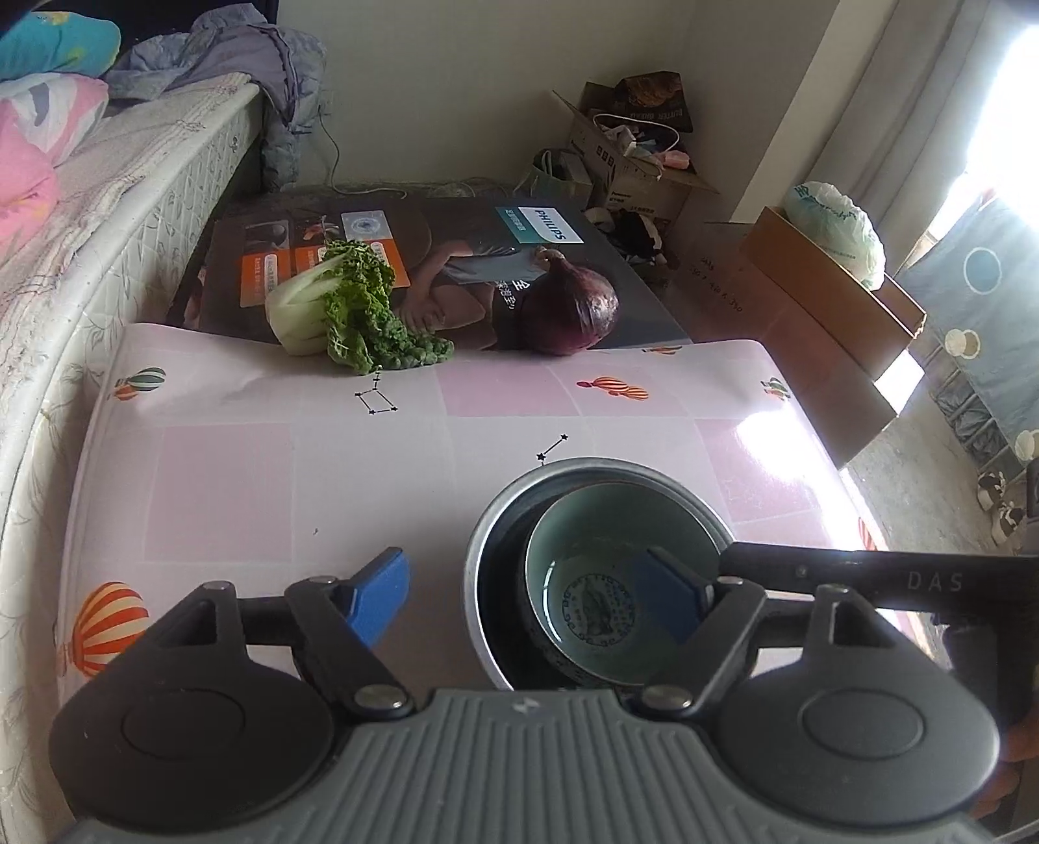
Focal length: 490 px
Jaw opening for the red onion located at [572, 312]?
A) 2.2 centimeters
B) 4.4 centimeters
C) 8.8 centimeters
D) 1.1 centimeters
C)
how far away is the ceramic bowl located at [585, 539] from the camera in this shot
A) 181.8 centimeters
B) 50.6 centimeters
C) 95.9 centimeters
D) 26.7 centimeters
D)
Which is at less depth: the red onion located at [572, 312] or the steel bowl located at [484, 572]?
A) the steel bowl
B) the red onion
A)
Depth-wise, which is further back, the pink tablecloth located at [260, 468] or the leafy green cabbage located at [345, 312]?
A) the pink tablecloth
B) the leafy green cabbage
B)
